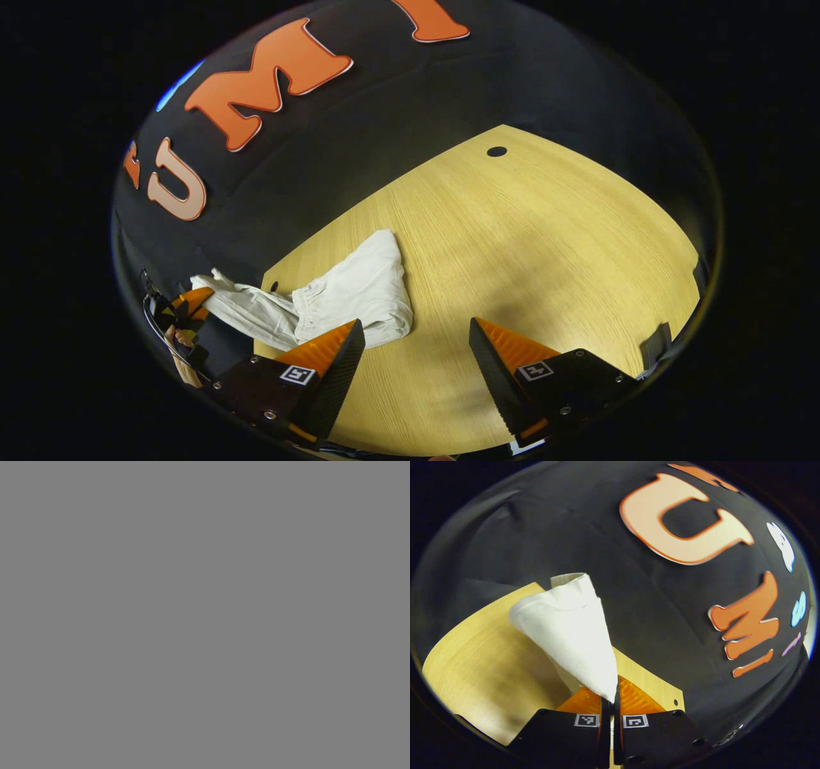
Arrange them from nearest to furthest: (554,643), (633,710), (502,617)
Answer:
(633,710) → (554,643) → (502,617)

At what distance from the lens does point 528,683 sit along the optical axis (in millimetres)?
233

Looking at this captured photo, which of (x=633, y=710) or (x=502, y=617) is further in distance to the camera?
(x=502, y=617)

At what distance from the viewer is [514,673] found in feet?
0.732

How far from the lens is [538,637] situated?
112mm

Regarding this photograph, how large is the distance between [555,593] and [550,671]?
0.270 metres

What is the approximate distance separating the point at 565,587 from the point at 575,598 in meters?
0.018

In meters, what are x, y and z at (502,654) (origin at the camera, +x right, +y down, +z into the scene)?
(-0.262, 0.103, 0.225)

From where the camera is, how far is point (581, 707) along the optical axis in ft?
0.258

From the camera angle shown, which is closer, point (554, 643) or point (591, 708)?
point (591, 708)

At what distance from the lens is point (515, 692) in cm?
18.9

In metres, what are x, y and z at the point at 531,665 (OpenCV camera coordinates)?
(-0.207, 0.140, 0.270)

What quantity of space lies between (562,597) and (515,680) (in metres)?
0.261

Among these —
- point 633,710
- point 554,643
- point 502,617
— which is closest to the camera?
point 633,710

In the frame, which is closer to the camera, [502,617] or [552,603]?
[552,603]

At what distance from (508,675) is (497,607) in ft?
0.729

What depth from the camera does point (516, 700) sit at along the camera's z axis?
174mm

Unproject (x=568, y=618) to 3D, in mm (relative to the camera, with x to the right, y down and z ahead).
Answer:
(-46, 4, 130)

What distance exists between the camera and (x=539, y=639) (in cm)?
11.2

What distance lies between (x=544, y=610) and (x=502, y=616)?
0.296 m

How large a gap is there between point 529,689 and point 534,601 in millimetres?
260

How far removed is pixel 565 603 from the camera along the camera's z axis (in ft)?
0.461

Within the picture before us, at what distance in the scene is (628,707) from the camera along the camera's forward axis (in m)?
0.078
